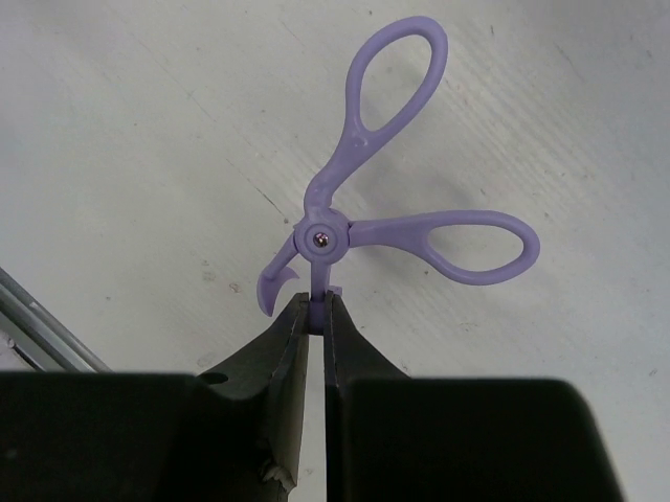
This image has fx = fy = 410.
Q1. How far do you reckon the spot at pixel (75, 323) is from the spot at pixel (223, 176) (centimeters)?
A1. About 14.0cm

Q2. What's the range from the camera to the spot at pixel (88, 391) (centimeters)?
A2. About 3.3cm

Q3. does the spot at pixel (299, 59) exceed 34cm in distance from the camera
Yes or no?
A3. No

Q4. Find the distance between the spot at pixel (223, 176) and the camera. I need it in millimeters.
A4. About 203mm

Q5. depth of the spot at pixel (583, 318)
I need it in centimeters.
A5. About 18.9cm

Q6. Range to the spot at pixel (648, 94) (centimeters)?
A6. About 15.9cm

